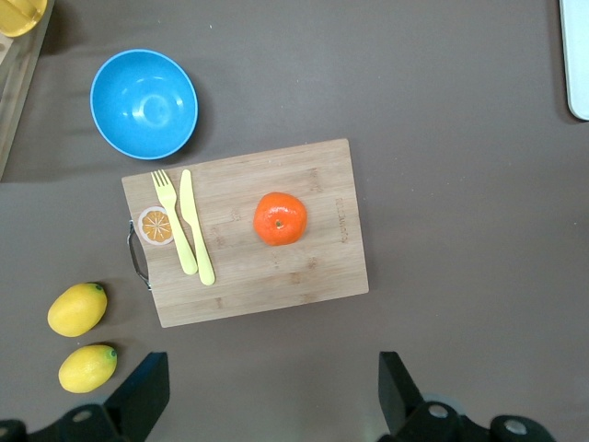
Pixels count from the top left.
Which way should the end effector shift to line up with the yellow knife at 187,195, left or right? Confirmed: left.
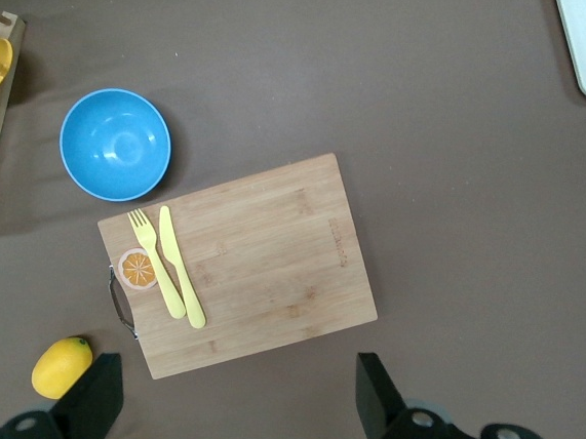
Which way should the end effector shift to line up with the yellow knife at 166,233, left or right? Confirmed: left.
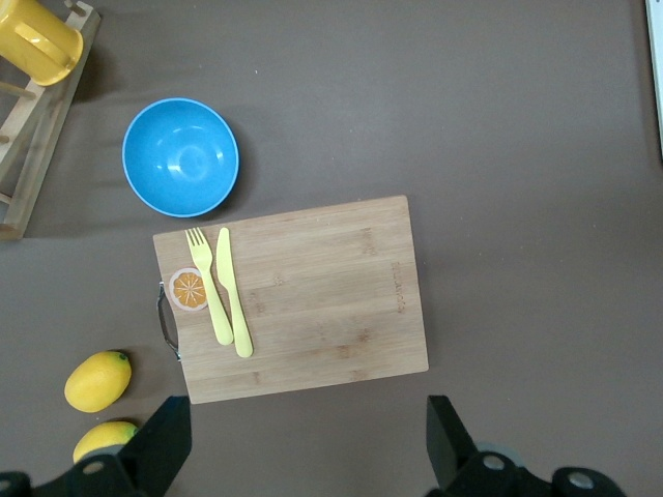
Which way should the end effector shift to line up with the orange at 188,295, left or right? Confirmed: left.
